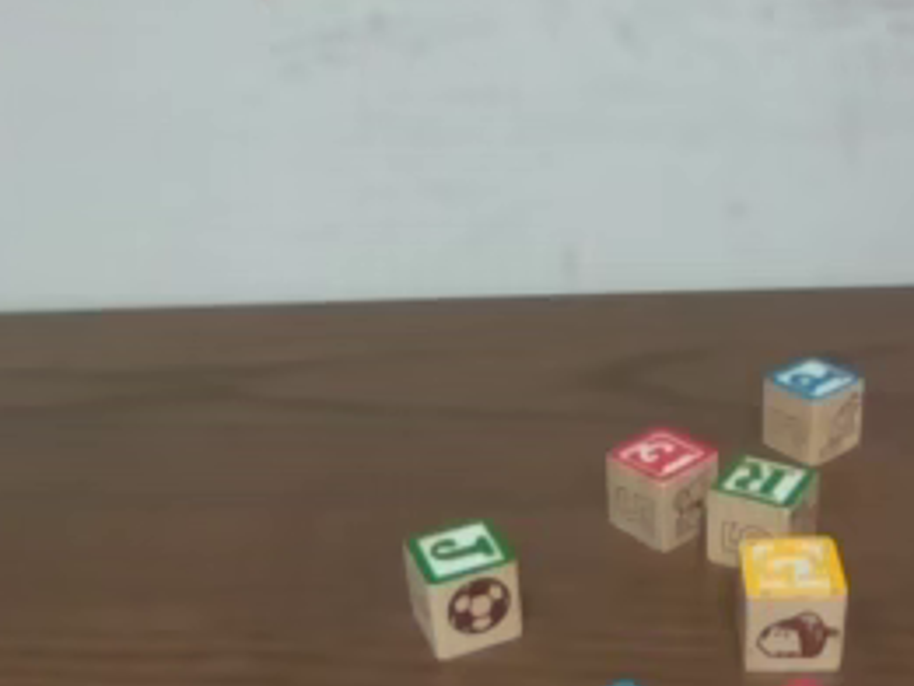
Is the green-edged block @ (464, 586) wider than a width of 80 millimeters? Yes or no? No
When the yellow-edged block @ (793, 596) is moved to the green-edged block @ (464, 586), does it go right or left in the photo? left
